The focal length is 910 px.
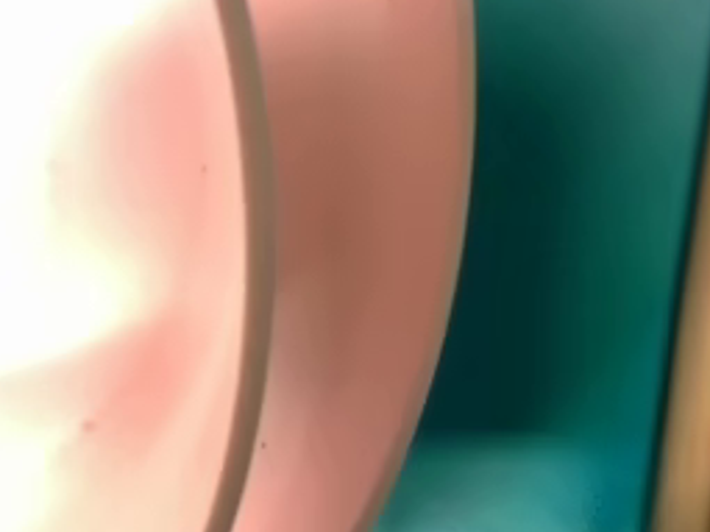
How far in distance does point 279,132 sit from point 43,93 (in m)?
0.026

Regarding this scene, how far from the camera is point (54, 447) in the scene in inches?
4.43

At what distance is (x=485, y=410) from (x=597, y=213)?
0.090 ft

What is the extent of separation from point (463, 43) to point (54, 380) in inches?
2.42

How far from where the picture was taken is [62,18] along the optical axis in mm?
104

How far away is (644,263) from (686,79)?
2.1 centimetres

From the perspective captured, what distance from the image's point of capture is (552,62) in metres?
0.101

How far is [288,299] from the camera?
0.352 ft

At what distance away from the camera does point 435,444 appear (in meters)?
0.111

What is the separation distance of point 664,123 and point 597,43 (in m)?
0.012

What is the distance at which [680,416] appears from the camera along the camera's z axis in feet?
0.346

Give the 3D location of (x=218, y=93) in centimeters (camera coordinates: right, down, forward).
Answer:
(-1.4, -1.9, 10.3)

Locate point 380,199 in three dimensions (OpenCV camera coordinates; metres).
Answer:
(0.003, -0.007, 0.105)

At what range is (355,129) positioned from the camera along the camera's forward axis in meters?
0.104

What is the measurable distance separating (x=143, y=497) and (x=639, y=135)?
0.234 feet

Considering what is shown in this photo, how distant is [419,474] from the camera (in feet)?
0.369

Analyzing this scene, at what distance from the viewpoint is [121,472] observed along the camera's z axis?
110 millimetres

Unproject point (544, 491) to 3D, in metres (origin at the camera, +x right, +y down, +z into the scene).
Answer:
(0.024, 0.028, 0.111)
